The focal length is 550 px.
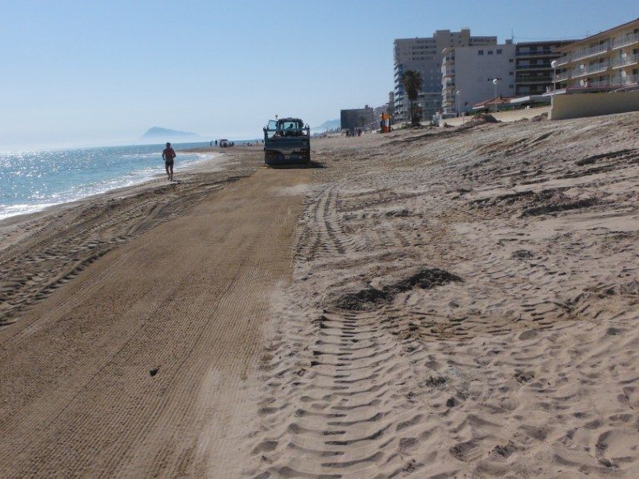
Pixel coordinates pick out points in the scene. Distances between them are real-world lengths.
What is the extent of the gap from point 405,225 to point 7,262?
810 cm

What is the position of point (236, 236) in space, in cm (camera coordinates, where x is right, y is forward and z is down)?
(-177, 1163, -7)

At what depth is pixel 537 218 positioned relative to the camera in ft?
32.0

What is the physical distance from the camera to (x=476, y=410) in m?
4.13

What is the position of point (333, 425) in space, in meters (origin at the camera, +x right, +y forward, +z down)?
(0.11, 4.21, 1.43)

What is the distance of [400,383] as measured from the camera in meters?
4.70

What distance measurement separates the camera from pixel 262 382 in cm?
501

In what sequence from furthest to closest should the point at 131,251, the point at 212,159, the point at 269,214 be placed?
the point at 212,159
the point at 269,214
the point at 131,251

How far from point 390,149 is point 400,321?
99.1ft

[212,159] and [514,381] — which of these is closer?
[514,381]

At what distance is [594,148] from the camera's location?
15.0 m

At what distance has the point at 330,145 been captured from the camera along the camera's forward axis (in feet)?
206

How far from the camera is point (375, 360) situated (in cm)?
523

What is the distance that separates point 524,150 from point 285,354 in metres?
14.9

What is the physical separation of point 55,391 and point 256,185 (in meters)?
16.6

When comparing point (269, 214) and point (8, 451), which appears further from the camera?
point (269, 214)

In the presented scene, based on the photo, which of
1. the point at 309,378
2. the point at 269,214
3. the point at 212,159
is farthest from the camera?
the point at 212,159

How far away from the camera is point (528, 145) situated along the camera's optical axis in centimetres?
1865

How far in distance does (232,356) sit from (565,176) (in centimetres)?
1020

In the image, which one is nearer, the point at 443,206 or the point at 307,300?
the point at 307,300

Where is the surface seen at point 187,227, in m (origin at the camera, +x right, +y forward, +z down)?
(-3.16, 13.06, -0.28)

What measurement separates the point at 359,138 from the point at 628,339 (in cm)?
6789

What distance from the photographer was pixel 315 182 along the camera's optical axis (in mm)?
21042
